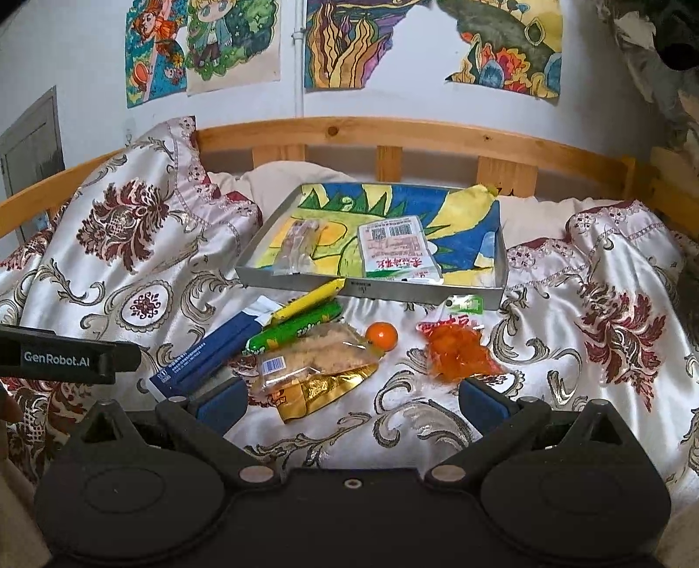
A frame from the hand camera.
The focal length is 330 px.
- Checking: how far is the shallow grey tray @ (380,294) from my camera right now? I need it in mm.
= 392
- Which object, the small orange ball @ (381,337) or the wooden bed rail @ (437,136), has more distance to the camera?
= wooden bed rail
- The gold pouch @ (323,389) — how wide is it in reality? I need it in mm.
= 27
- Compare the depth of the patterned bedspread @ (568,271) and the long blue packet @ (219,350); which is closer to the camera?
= long blue packet
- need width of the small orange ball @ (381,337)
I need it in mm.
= 35
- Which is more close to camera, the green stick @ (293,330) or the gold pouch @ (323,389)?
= gold pouch
